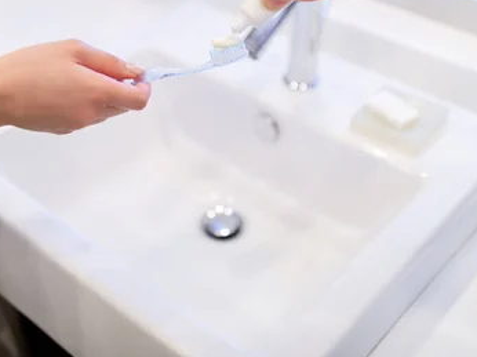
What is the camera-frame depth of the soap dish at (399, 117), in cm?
81.3
